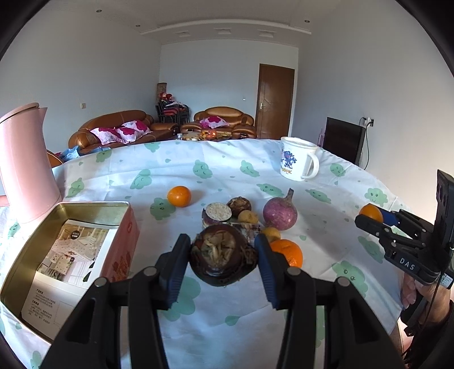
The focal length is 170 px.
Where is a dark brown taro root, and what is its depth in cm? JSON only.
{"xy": [223, 260], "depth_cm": 9.7}
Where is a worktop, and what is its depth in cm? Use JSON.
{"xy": [227, 326], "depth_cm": 12.2}
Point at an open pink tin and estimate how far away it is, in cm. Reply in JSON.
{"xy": [125, 247], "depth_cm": 16.7}
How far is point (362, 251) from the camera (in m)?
0.20
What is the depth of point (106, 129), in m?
1.92
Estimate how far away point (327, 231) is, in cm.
24.3
